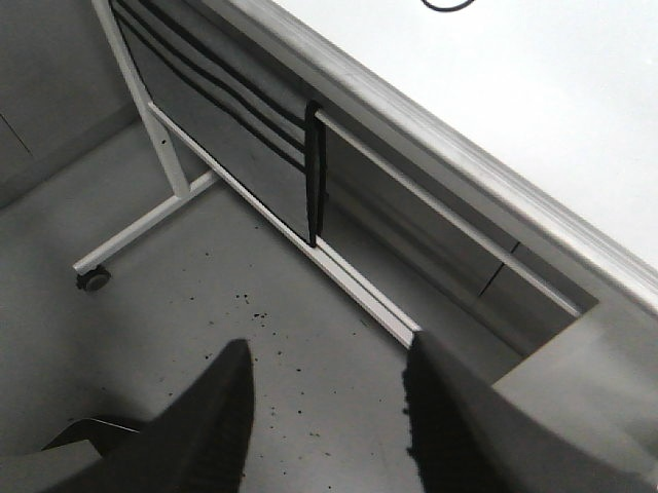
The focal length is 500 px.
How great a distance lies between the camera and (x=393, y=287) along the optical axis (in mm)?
1140

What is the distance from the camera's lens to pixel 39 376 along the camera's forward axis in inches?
41.29

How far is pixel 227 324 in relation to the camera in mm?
1107

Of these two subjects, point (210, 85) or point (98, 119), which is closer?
point (210, 85)

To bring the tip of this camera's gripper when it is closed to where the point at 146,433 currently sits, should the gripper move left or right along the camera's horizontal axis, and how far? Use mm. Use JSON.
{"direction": "left", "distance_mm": 29}

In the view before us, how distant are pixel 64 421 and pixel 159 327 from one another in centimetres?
24.8

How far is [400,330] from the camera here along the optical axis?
686 millimetres

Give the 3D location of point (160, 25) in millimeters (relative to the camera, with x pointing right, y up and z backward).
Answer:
(-205, 251, -605)

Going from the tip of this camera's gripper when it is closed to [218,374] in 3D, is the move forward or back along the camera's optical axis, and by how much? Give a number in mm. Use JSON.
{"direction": "back", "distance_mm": 23}

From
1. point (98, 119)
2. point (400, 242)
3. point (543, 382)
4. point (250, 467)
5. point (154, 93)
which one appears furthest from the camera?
point (98, 119)

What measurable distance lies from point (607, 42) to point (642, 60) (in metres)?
0.019

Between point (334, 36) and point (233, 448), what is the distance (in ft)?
1.066

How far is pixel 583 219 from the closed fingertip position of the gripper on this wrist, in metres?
0.233

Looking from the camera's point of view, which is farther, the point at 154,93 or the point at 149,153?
the point at 149,153

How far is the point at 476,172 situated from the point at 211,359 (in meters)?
0.879

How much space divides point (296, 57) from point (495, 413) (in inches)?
14.02

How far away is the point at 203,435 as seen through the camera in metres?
0.074

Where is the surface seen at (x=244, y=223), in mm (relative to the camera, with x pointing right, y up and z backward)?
(-217, 30, -1227)

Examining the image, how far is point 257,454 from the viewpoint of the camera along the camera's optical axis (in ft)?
3.225

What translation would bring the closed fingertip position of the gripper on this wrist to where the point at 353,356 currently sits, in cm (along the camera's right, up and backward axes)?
(4.2, -22.8, -96.0)

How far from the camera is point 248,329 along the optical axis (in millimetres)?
1103

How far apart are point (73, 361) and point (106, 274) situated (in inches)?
7.64

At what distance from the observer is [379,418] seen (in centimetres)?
101.8

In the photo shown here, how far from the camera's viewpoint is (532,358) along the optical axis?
0.474 meters

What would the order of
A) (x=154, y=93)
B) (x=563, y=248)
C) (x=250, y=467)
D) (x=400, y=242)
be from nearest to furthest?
(x=563, y=248) < (x=154, y=93) < (x=250, y=467) < (x=400, y=242)

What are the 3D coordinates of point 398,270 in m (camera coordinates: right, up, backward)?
(0.150, -0.081, -1.158)

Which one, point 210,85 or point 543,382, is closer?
point 543,382
